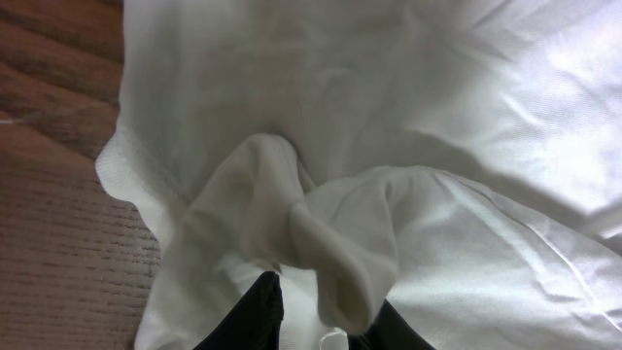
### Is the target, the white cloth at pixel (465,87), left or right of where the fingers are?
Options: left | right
right

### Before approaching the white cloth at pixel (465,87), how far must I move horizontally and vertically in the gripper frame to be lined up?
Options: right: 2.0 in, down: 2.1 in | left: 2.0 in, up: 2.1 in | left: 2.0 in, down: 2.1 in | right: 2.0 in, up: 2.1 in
right: 2.0 in, up: 2.1 in

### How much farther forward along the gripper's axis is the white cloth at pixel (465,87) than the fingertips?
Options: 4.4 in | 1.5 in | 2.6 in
1.5 in

